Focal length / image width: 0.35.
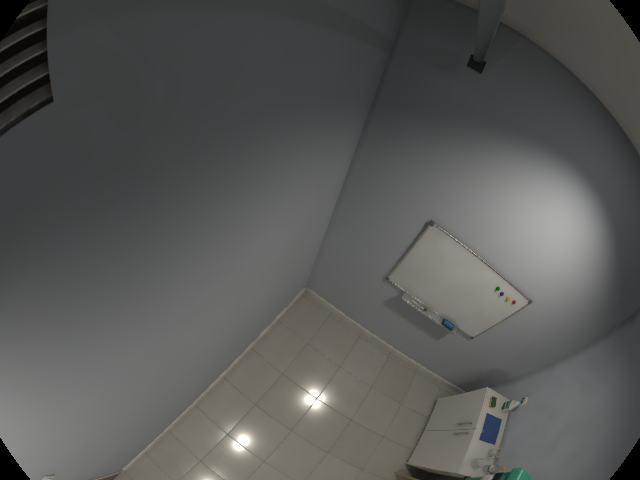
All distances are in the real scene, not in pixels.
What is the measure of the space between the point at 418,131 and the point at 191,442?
280.7cm

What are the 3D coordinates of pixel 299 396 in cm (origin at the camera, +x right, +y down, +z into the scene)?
(-18.7, 143.1, 172.7)

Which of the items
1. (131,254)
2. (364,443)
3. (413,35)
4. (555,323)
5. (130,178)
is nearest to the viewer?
(130,178)

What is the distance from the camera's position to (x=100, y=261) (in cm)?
31.7

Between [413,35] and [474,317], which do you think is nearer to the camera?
[413,35]

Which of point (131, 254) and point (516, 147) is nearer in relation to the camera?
point (131, 254)

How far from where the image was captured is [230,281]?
0.903 metres

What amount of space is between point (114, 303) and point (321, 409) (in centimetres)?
197.3

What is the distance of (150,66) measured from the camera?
21.2 cm

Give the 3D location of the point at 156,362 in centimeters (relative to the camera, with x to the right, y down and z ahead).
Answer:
(-67.9, 50.9, 67.2)

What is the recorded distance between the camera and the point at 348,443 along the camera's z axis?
148.0 cm

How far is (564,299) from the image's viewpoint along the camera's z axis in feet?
2.636

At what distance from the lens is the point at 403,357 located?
6.958 ft

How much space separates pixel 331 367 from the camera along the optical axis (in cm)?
197.7

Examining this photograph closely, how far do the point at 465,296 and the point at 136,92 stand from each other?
1788 mm

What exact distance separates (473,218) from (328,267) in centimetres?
128.5

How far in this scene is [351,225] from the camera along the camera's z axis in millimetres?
1584

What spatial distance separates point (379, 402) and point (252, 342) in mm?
1392

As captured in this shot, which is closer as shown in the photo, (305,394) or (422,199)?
(422,199)

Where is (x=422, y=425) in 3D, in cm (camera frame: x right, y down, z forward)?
(108.4, 196.1, 165.4)

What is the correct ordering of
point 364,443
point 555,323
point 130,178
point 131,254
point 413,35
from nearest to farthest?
point 130,178 → point 131,254 → point 413,35 → point 555,323 → point 364,443

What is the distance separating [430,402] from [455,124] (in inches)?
102.71

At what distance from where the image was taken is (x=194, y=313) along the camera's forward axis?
774mm
